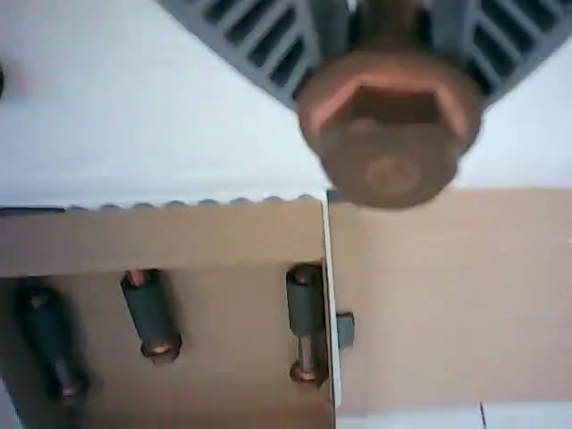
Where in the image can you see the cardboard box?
[162, 234]

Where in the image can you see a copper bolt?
[391, 134]

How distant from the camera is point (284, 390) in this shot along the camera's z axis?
0.967 ft

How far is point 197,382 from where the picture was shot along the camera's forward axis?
0.29 m
